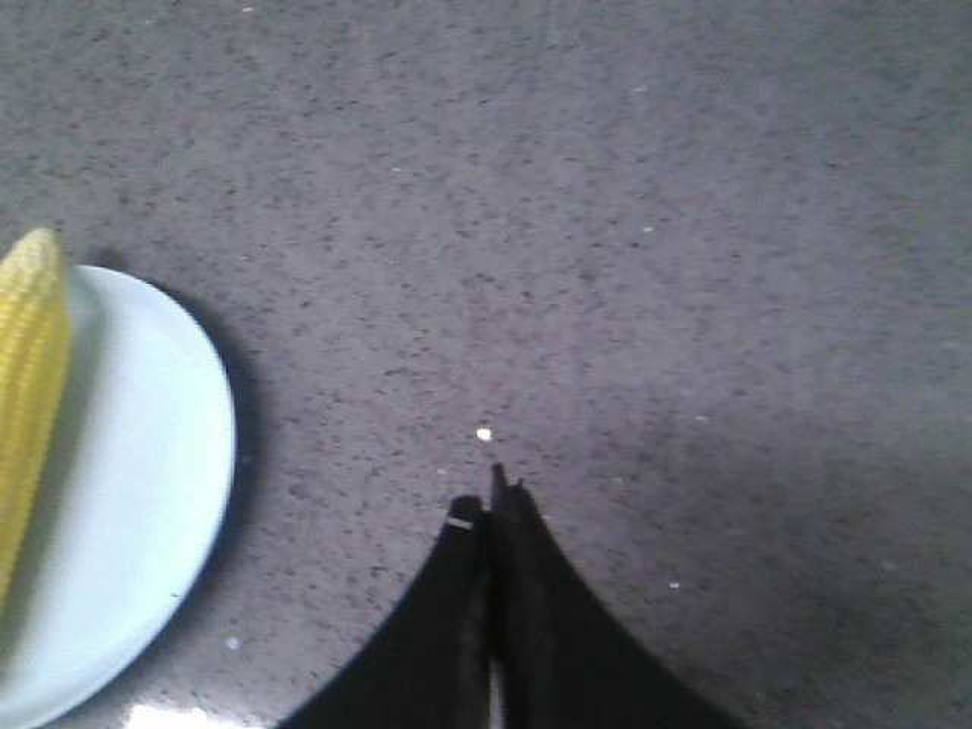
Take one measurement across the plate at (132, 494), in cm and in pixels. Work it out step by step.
True size: about 14.9 cm
Edge pixels: (86, 699), (166, 296)
Apparent size = sqrt((166 - 86)^2 + (699 - 296)^2) = 411 px
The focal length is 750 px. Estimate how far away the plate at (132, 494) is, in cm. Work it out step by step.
Distance = focal length * true size / apparent size = 750 * 14.9 / 411 = 27.2 cm
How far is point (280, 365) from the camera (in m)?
0.314
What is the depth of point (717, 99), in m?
0.345
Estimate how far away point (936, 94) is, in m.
0.336
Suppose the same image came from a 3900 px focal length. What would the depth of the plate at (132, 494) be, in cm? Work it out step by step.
Distance = focal length * true size / apparent size = 3900 * 14.9 / 411 = 141.4 cm
